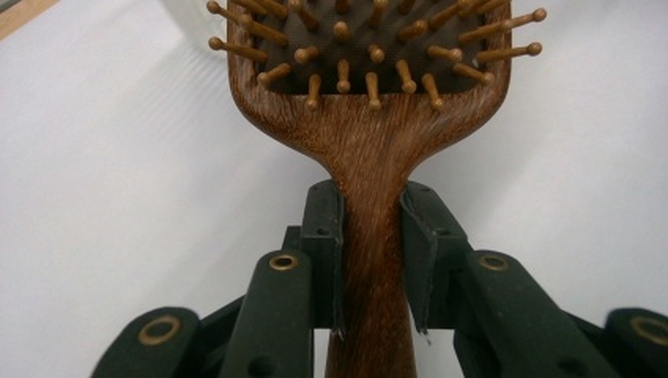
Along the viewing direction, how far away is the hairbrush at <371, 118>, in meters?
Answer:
0.090
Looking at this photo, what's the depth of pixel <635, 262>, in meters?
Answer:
0.135
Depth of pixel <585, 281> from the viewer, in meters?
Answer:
0.135
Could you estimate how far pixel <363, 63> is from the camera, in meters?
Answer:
0.089
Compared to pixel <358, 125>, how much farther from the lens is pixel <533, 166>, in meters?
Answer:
0.070
